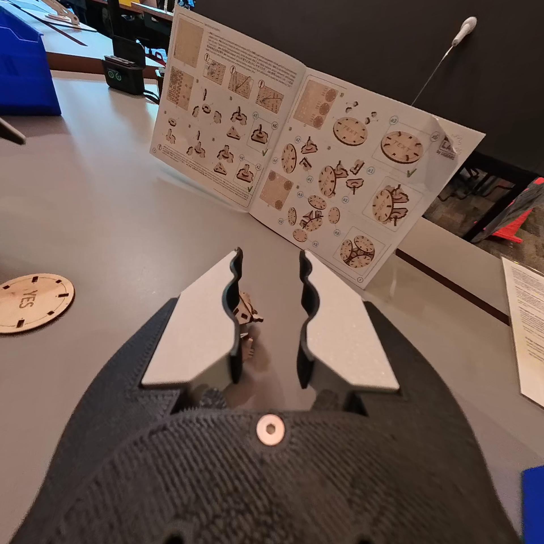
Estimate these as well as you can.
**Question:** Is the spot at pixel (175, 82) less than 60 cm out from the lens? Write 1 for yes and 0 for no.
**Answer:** 1

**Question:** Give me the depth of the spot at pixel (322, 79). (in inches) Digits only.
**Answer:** 9

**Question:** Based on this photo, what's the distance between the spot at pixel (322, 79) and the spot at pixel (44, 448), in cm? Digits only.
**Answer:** 36

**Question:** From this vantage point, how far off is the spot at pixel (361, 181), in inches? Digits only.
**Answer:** 9

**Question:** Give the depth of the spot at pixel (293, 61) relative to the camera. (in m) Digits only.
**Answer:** 0.24

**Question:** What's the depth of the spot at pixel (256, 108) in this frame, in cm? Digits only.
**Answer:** 27

